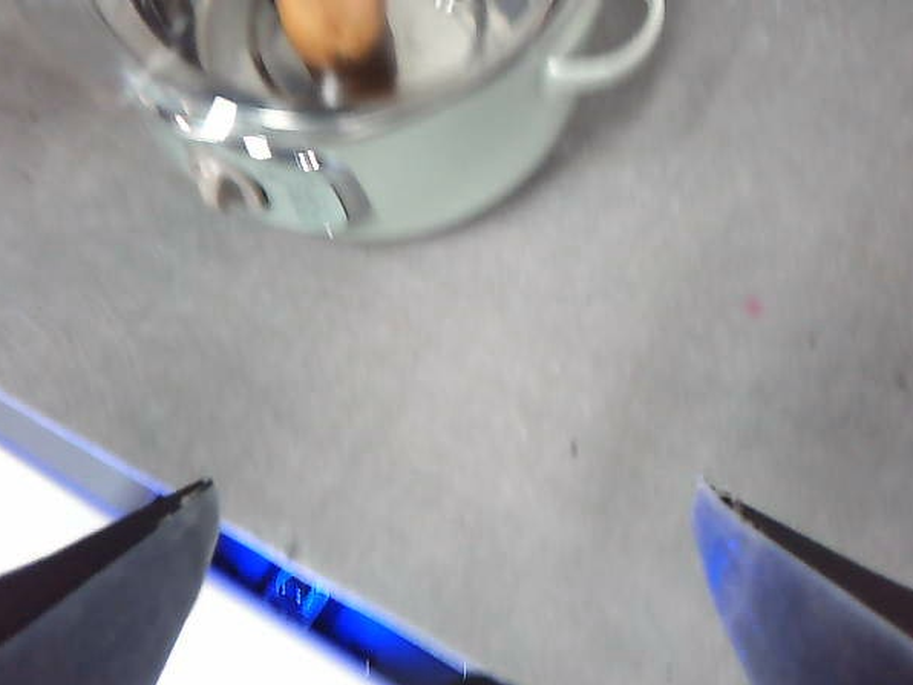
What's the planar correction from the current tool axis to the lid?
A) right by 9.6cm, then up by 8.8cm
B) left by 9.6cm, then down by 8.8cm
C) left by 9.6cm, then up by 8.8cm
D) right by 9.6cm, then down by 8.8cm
C) left by 9.6cm, then up by 8.8cm

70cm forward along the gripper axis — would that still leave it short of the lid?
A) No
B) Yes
A) No

